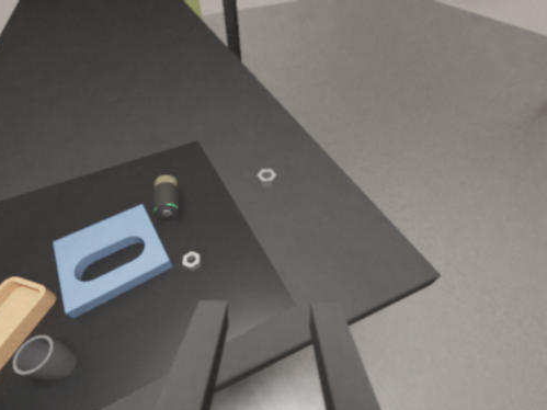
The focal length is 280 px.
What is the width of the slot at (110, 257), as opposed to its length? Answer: approximately 1.6 in
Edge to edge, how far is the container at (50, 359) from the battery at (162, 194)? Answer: approximately 6.8 in
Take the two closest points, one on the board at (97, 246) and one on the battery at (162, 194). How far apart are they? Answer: approximately 0.3 in
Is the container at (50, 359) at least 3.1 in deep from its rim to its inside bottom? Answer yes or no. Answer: no
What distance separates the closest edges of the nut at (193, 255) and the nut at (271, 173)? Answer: approximately 5.9 in
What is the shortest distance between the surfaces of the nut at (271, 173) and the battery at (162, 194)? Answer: approximately 4.8 in
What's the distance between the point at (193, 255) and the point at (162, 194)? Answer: approximately 4.0 in
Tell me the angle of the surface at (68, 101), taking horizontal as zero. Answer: approximately 0°
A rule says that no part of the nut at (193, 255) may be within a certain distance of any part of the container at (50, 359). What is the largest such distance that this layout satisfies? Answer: approximately 5.3 in
